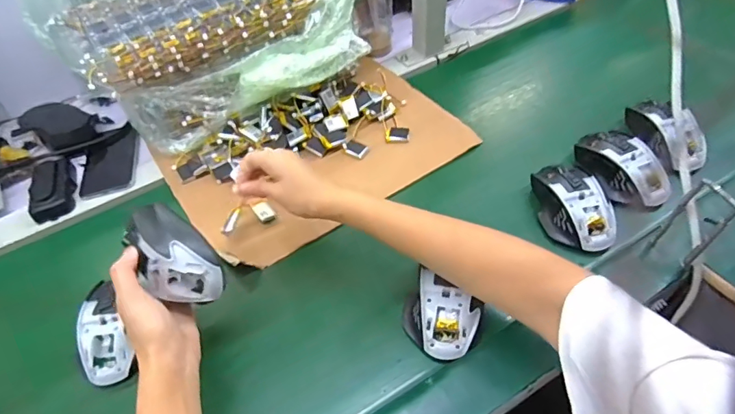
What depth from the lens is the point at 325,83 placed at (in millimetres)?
679

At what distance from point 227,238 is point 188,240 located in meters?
0.150

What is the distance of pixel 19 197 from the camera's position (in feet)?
2.021

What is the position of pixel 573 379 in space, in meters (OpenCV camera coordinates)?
(0.152, 0.128, 0.335)

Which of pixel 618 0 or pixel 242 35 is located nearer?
pixel 242 35

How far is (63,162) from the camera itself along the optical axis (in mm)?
636

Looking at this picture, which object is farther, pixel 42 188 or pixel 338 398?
pixel 42 188

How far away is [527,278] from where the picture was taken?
36.9 cm

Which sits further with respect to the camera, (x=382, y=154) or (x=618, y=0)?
(x=618, y=0)

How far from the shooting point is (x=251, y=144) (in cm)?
59.8

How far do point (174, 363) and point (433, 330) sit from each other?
22.1 centimetres

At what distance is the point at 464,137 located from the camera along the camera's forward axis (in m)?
0.619

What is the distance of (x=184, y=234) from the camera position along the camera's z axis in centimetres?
38.3

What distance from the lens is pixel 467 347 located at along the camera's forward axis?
415mm

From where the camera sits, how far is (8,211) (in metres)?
0.597

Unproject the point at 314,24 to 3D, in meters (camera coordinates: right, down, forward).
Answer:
(-0.068, -0.234, 0.594)

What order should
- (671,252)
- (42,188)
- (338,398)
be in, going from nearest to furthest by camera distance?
(338,398) → (671,252) → (42,188)

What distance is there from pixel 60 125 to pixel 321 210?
1.501ft

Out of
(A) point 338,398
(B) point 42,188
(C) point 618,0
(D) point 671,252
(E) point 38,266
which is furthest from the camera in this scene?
(C) point 618,0

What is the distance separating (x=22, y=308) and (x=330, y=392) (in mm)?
368

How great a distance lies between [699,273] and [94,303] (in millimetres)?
599

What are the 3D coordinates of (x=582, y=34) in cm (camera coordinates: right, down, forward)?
(42.3, -33.9, 91.8)

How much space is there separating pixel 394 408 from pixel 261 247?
0.250m
